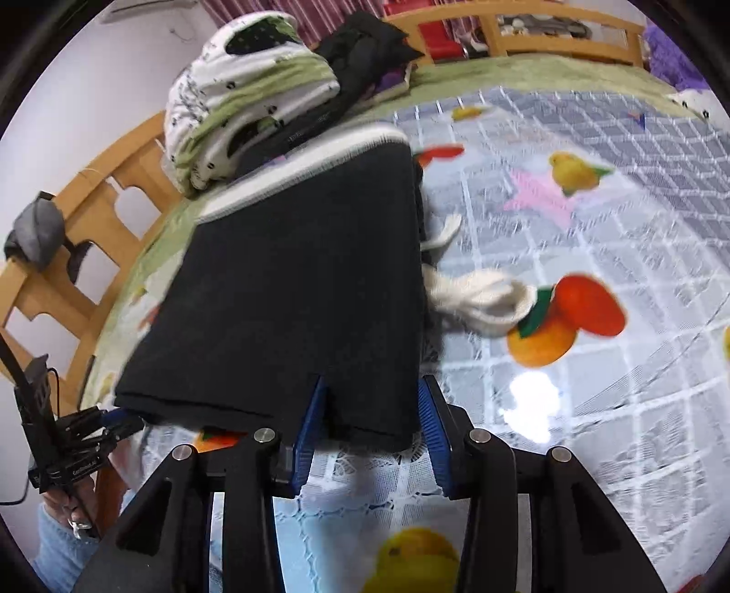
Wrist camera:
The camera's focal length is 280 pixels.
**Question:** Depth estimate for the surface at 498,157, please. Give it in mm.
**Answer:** 245 mm

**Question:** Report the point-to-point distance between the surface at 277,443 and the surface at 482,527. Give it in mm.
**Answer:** 60 mm

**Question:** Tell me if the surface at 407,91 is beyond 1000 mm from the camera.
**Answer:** no

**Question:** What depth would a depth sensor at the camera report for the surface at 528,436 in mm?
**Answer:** 111 mm

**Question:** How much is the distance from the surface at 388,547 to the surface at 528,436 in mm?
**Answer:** 87 mm

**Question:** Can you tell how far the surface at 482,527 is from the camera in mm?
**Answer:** 44 mm

